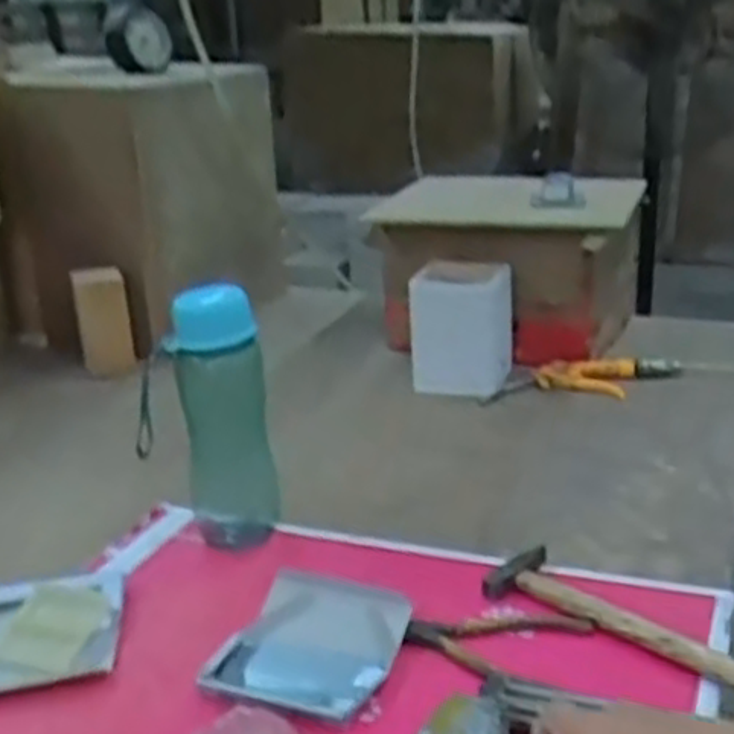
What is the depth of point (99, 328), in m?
1.290
